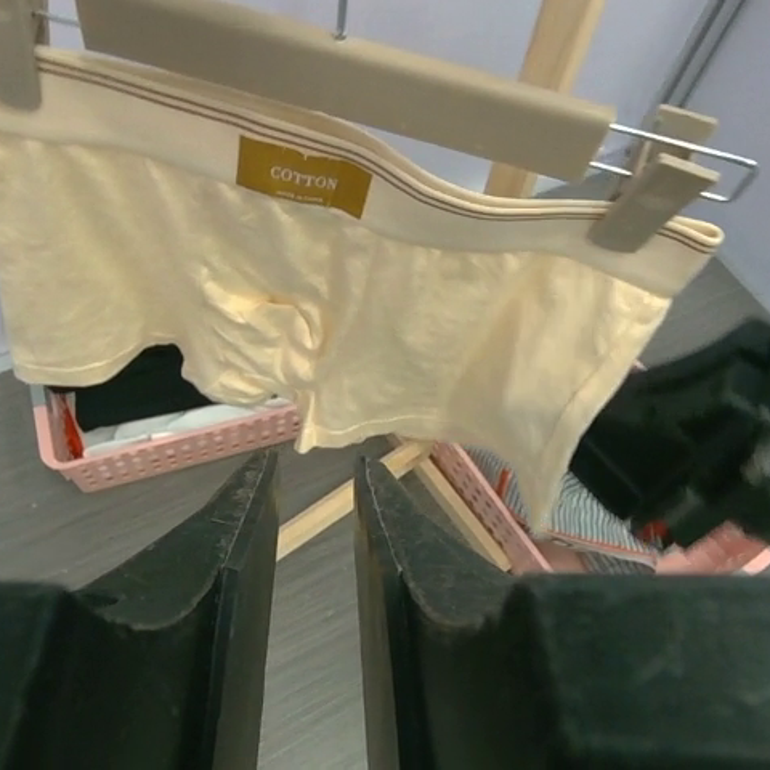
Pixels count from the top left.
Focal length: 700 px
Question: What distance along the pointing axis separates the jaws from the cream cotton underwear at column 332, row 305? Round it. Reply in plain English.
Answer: The axial distance from the jaws to the cream cotton underwear at column 332, row 305 is 17 centimetres.

